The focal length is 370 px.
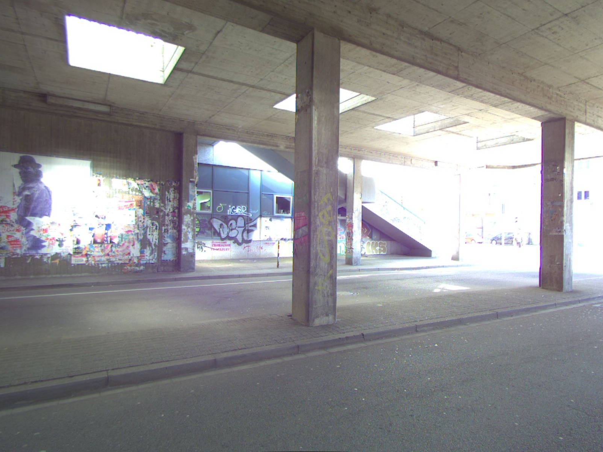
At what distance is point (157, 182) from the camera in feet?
39.8

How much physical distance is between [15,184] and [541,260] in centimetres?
1397

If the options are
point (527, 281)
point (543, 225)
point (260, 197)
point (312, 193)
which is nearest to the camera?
point (312, 193)

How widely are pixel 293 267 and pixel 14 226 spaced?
912 centimetres

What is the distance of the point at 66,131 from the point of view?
35.7 feet

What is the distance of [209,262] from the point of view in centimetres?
1464

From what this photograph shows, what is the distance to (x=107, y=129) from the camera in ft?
37.4

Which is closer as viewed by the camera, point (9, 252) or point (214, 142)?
point (9, 252)

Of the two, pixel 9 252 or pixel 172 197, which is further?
pixel 172 197

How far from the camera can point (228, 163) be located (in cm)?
1689

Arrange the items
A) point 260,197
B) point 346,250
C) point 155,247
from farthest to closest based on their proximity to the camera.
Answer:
1. point 260,197
2. point 346,250
3. point 155,247

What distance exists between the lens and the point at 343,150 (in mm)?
15611

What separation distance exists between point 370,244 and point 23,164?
16.1m

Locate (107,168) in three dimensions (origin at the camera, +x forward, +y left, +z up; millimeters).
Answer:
(11380, 5878, 1673)

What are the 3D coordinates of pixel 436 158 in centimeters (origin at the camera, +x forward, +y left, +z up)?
(1847, -677, 326)

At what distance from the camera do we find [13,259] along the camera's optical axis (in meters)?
10.3

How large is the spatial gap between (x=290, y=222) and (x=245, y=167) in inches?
482

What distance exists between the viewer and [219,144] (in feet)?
54.6

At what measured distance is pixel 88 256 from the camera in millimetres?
11154

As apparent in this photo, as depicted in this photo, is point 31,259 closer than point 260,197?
Yes

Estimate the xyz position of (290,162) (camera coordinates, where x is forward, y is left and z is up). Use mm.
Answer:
(5524, 163, 910)

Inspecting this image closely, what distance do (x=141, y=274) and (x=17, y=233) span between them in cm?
334

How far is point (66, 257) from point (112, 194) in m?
2.14
